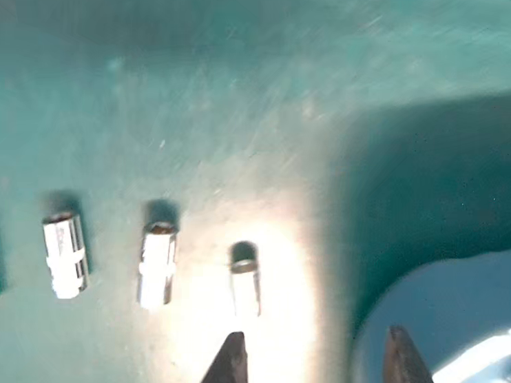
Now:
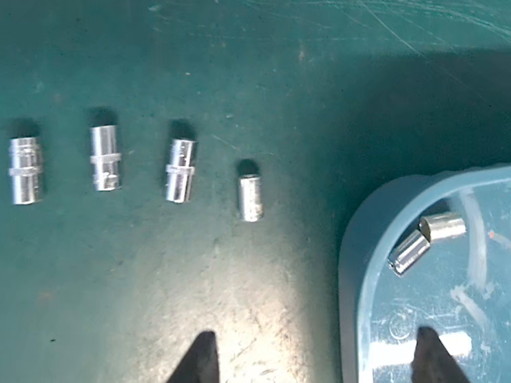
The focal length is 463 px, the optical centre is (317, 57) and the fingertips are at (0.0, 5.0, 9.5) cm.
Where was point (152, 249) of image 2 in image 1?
[129, 365]
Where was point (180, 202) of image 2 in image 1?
[159, 307]
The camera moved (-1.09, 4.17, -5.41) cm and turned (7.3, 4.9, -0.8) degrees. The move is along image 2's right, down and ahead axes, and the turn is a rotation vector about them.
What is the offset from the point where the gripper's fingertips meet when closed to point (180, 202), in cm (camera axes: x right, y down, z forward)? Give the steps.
In image 1: (159, 307)
Lens distortion: small
With the camera's turn undone = (159, 307) rotated by (-7.3, -4.9, 0.8) degrees = (93, 398)
Disparity in y = 398 - 202 = 196 px
Pixels from centre = 398 - 57 = 341 px
Depth = (focal length * move down - pixels from centre * move ahead) / disparity = (463 * 4.17 - 341 * (-5.41)) / 196 = (1930.71 - (-1844.81)) / 196 = 3775.52 / 196 = 19.3 cm
Right of the camera ≈ -5.7 cm
Down from the camera ≈ 5.6 cm
From the fingertips = (right, down, depth) - fingertips = (-5.7, 5.6, 19.3) - (0.0, 5.0, 9.5) = (-5.7, 0.6, 9.8) cm
Is that point where the fingertips would close? no
